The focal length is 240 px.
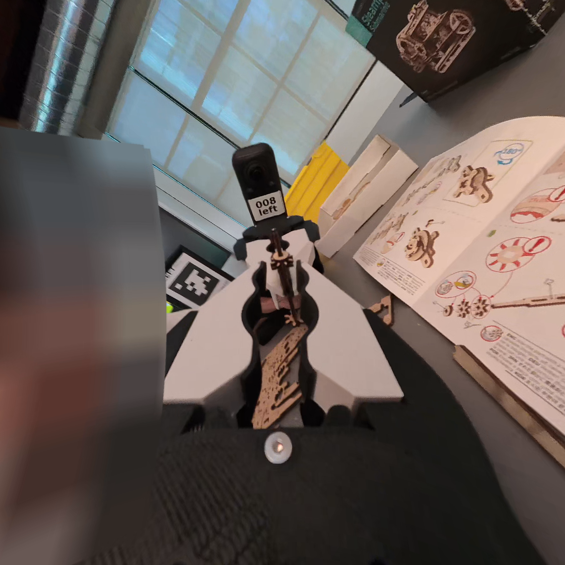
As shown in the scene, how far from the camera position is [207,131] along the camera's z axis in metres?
2.658

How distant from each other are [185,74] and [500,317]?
11.143 feet

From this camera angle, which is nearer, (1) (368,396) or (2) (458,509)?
(2) (458,509)

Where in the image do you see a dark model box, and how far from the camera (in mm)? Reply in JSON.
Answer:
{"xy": [443, 46], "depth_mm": 275}

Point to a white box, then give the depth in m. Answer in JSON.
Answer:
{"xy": [367, 195], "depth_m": 0.317}

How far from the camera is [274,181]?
26.3 centimetres

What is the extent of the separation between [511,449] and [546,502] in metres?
0.016

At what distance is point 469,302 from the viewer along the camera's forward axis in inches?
5.33

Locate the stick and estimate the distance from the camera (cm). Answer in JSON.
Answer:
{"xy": [284, 281], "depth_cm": 15.6}

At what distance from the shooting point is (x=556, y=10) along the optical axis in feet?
0.677

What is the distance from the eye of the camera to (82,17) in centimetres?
173.4

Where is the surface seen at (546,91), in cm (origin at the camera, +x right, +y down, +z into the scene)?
(19.5, -14.2, 17.6)

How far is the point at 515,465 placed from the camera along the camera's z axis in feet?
0.286

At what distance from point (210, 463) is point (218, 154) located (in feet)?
10.412

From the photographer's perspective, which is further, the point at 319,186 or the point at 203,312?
the point at 319,186

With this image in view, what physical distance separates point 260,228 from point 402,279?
6.30 inches

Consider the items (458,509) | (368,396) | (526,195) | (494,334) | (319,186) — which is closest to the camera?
(458,509)

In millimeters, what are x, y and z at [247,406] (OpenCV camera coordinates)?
(-45, 161, 307)

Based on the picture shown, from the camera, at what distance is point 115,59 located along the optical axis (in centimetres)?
233.9

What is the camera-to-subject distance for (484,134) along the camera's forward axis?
0.182 m
